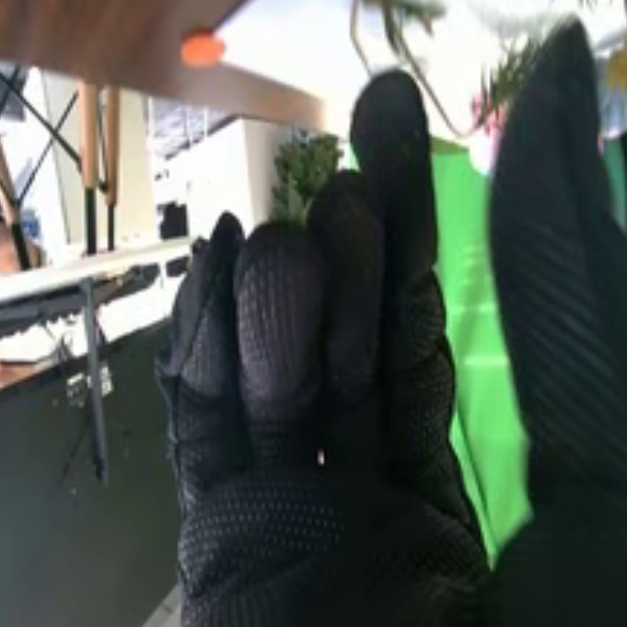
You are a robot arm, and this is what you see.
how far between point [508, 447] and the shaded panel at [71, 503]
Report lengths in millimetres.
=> ~1342 mm
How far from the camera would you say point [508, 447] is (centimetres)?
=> ~123.1 cm
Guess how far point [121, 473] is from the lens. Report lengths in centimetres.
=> ~65.0 cm
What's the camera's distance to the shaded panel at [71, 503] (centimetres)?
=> ~58.4 cm
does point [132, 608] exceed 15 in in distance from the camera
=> yes
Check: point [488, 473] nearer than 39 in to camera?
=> no
